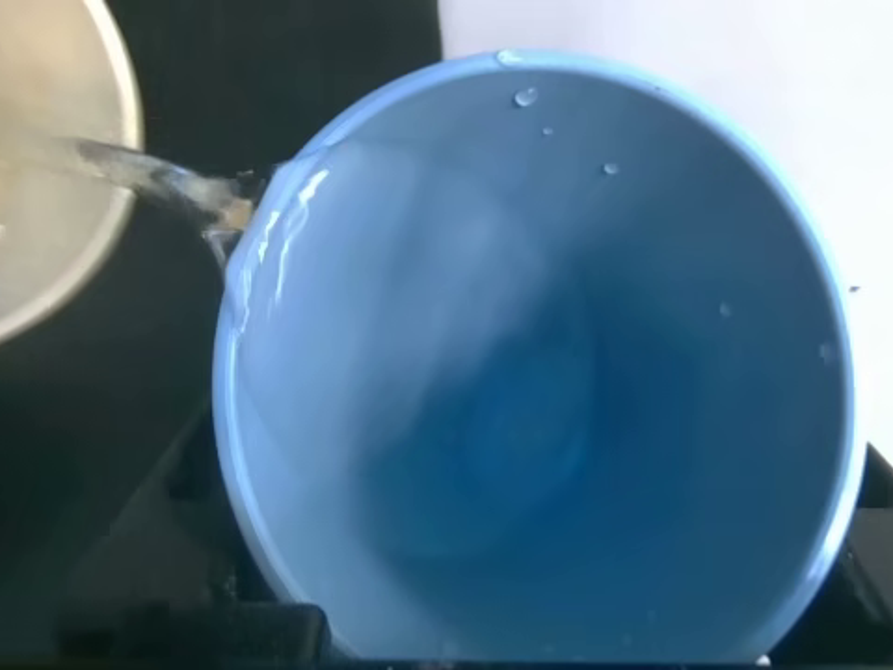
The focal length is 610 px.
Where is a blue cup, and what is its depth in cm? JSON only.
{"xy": [544, 447], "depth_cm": 12.4}
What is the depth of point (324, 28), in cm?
27.8
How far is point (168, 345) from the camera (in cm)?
24.7
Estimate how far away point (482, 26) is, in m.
0.37
